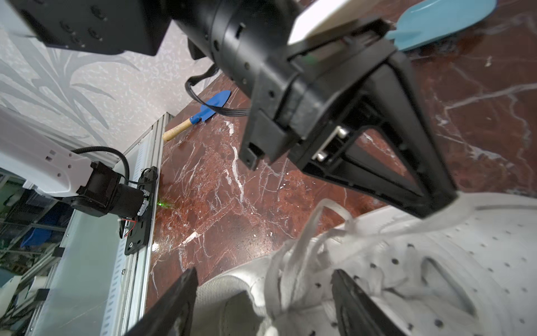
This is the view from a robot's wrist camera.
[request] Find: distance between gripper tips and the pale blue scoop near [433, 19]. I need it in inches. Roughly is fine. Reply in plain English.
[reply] Straight-line range from the fingertips to the pale blue scoop near [433, 19]: 13 in.
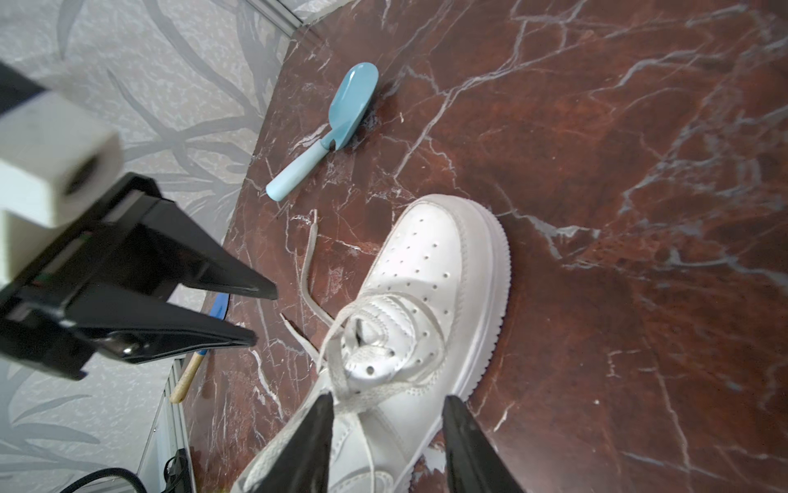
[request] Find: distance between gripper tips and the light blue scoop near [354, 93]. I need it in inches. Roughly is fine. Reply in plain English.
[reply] Straight-line range from the fingertips to the light blue scoop near [354, 93]: 12 in.
